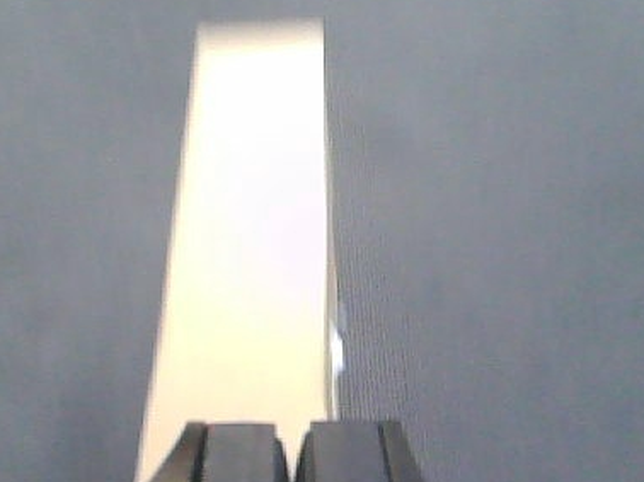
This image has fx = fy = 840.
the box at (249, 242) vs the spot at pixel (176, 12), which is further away spot at pixel (176, 12)
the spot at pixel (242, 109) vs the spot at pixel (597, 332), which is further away spot at pixel (597, 332)
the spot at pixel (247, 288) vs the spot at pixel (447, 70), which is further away spot at pixel (447, 70)
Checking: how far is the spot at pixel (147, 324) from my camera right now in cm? 44.2
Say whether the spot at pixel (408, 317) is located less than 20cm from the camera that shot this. No.
